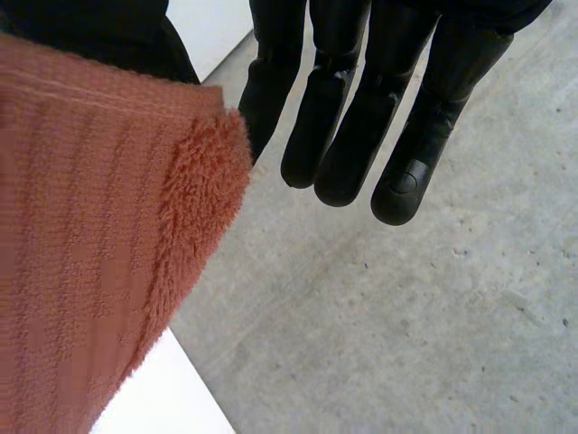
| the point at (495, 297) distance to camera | 62.5 centimeters |
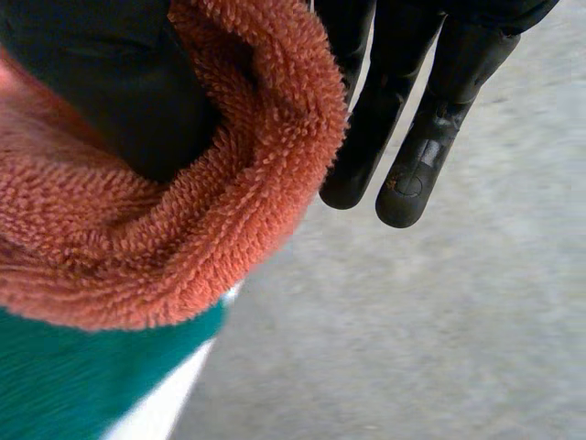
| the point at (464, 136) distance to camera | 49.1 centimeters |
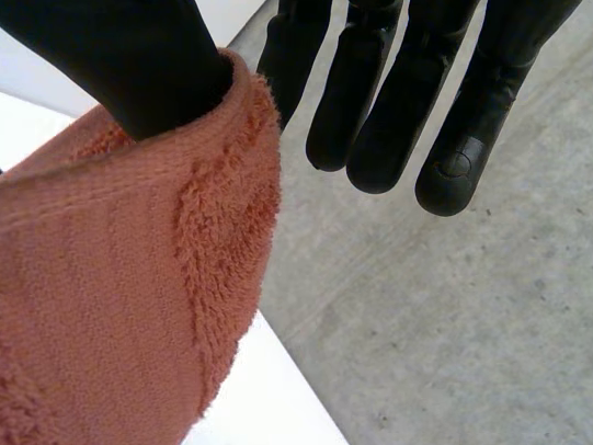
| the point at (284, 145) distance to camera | 86.3 centimeters |
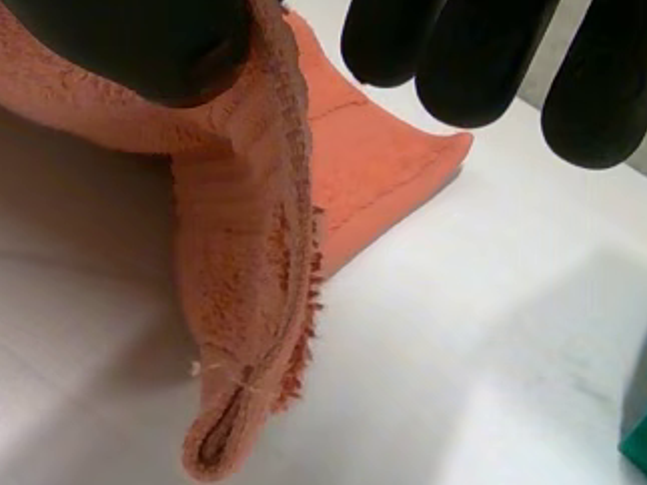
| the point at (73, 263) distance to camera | 24.7 centimeters |
